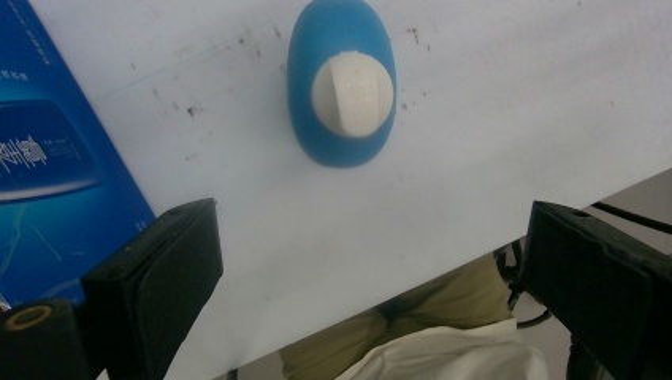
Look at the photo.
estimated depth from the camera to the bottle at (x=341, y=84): 12.9 centimeters
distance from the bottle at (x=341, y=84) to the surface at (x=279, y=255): 24.8 centimeters
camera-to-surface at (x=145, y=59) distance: 29.1 centimeters
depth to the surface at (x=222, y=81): 30.3 centimeters
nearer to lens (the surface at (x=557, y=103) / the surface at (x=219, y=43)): The surface at (x=219, y=43)
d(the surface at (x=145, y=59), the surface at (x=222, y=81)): 6.6 centimeters
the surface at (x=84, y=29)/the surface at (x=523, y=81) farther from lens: The surface at (x=523, y=81)
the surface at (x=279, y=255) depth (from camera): 34.5 centimeters
